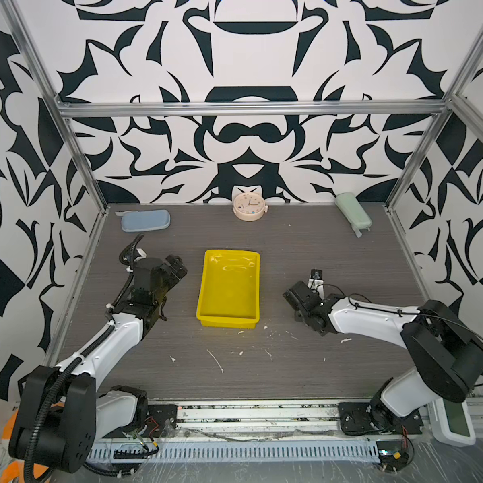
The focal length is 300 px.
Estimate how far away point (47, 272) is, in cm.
93.1
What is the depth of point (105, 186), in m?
1.208
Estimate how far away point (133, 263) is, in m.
0.663
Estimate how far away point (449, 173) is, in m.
0.955
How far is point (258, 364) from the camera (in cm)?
85.3
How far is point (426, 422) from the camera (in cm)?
75.1
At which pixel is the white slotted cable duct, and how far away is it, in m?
(223, 450), 0.718 m
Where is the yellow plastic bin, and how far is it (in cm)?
(228, 292), 97.8 cm
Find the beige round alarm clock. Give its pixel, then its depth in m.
(248, 207), 1.199 m
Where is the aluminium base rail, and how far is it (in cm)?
(309, 421), 76.4 cm
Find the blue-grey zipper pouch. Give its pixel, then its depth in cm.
(131, 221), 115.2 cm
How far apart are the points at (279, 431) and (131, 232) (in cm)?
80.2
